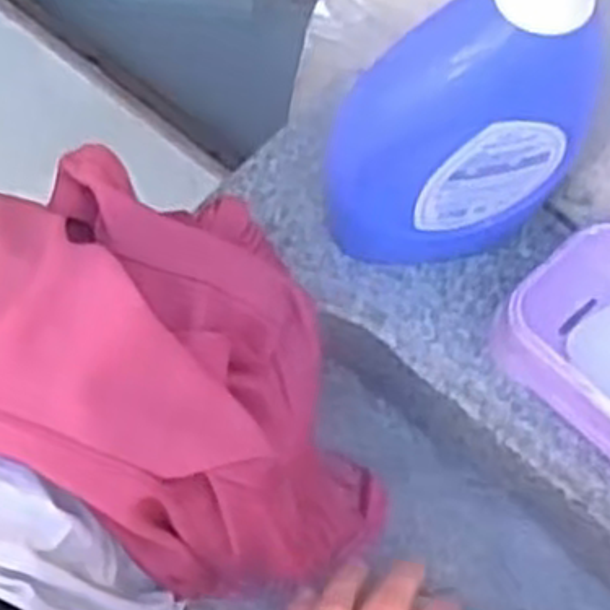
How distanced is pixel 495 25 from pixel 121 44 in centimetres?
102.6

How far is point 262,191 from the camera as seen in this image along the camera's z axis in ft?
1.953

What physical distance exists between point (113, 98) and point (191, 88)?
9.4cm

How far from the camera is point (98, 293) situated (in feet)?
1.485

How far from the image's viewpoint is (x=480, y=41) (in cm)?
46.3

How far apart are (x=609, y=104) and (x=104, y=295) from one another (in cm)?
23.7

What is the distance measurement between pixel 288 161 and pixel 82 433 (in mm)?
214

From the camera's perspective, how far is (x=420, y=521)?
608 mm

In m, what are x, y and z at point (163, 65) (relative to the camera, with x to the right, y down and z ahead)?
(-0.173, -0.289, 1.402)

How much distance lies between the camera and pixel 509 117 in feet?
1.622

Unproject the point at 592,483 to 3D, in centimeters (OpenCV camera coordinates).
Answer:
(13.1, 8.3, 55.3)

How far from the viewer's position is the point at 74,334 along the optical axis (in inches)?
17.58

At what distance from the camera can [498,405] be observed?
56.2 cm

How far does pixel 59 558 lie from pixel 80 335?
0.306ft

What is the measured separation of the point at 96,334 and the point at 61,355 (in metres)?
0.017

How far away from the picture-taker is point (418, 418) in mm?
616

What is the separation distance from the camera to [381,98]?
1.607 ft

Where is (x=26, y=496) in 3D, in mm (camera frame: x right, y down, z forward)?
(-111, 77, 446)
